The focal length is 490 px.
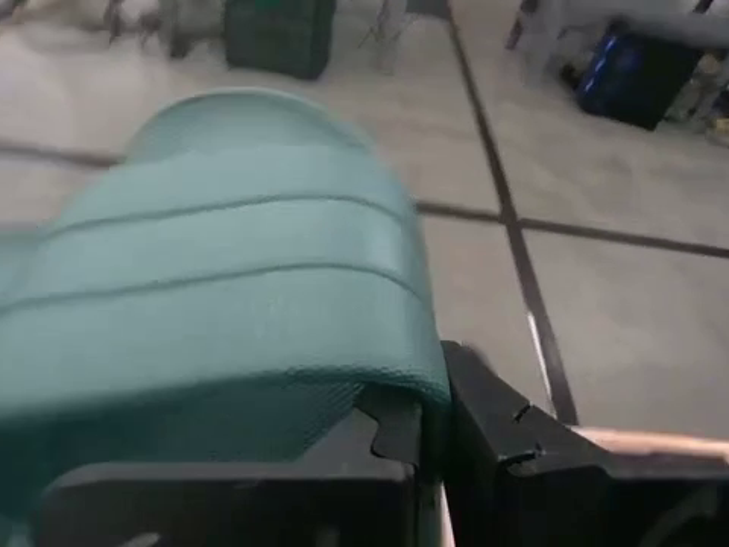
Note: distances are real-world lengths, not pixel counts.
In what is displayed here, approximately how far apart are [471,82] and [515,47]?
817 millimetres

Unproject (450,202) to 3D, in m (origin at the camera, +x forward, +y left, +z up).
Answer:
(2.030, -0.354, 0.290)

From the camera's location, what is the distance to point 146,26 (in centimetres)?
257.8

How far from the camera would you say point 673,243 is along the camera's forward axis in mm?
2111

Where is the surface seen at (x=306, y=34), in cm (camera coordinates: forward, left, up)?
(242.2, 28.5, 116.9)

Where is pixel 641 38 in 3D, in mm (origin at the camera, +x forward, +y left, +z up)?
(2592, -1484, 1256)

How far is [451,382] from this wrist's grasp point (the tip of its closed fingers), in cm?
2.4

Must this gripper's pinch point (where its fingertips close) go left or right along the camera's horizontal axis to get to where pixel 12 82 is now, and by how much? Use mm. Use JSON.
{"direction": "left", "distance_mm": 1475}

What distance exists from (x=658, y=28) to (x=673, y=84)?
1.074 ft

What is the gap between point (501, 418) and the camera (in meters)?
0.070

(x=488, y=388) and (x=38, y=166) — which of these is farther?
(x=38, y=166)

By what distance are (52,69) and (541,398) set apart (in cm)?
241.2

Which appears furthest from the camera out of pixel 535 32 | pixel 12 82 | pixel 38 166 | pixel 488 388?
pixel 535 32

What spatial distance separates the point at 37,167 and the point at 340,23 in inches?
72.91

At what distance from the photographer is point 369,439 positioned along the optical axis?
0.064 meters

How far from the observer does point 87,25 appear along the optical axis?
2.541 meters

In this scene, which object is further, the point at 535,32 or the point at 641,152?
the point at 535,32

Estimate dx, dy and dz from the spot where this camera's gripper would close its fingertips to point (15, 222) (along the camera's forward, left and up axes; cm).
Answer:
(145.7, 110.6, 17.8)

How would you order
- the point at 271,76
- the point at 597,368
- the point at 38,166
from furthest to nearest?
the point at 271,76 > the point at 38,166 > the point at 597,368

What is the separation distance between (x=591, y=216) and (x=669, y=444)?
1.963m

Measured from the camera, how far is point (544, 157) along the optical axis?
244.2cm

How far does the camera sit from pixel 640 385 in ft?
4.991

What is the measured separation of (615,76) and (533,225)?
137.2 cm

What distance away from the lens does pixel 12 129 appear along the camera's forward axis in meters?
1.872

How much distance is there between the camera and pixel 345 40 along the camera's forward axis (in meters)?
2.941

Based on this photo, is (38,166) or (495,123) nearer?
(38,166)

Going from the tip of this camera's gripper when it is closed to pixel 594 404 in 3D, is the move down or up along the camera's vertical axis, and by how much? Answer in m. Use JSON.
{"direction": "down", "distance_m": 0.371}
